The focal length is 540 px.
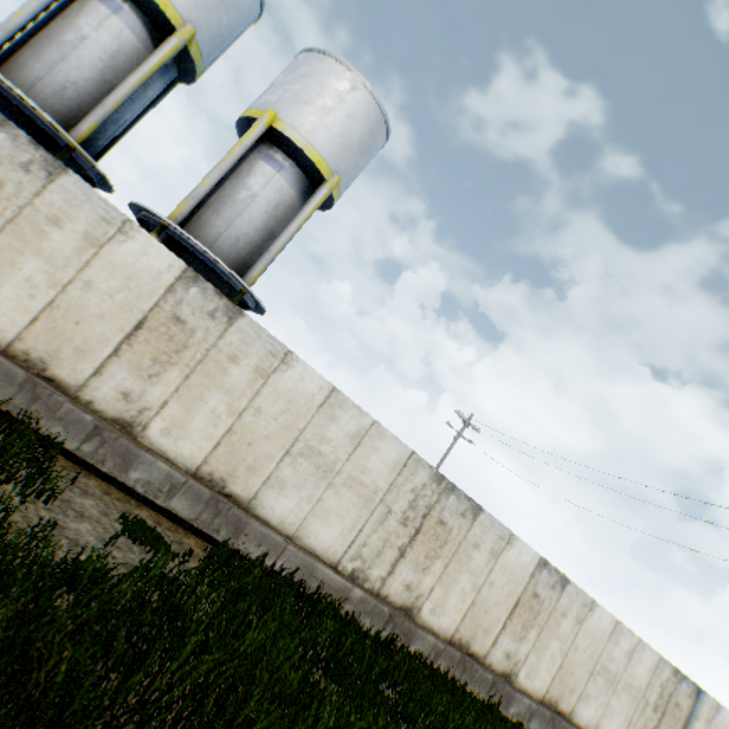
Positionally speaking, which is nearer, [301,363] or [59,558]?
[59,558]

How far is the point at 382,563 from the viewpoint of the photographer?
11988 millimetres

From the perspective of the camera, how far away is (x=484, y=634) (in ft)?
43.8

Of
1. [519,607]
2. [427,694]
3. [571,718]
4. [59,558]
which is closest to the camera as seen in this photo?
[59,558]

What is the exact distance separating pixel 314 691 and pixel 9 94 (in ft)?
47.9

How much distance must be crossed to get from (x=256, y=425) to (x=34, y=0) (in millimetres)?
12382

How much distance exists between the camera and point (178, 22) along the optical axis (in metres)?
14.7

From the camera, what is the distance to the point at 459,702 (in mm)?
11356

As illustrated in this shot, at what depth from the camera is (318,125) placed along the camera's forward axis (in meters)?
16.2

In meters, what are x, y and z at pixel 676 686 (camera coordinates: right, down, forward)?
(9.49, 9.72, 16.56)

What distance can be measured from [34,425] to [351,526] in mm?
6211

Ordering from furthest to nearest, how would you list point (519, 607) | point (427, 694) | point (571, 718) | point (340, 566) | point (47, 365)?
point (571, 718)
point (519, 607)
point (340, 566)
point (427, 694)
point (47, 365)

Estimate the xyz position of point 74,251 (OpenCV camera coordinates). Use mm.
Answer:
(-4801, -1904, 9044)

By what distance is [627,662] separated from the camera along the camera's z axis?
15554 millimetres

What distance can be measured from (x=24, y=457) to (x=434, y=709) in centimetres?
758

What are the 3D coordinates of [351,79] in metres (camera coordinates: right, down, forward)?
(-0.37, -9.02, 16.52)

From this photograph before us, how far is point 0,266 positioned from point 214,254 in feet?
24.6

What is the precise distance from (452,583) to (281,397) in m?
6.17

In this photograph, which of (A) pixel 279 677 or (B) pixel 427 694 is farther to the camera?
(B) pixel 427 694

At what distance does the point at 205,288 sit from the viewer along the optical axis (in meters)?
9.93

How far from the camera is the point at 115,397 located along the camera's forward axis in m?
9.53

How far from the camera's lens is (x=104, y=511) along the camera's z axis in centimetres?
836
